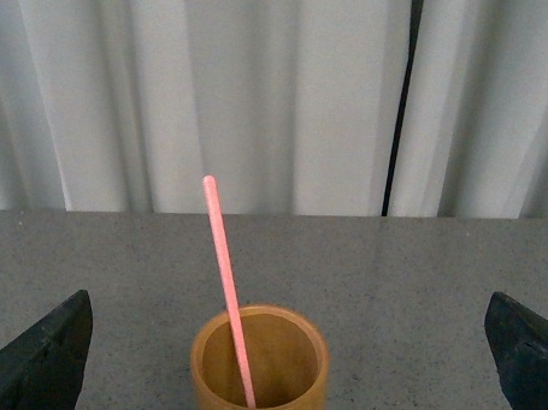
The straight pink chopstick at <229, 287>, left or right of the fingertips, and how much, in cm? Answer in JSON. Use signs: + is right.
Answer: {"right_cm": -1.5}
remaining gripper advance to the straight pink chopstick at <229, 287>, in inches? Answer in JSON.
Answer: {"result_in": 6.3}
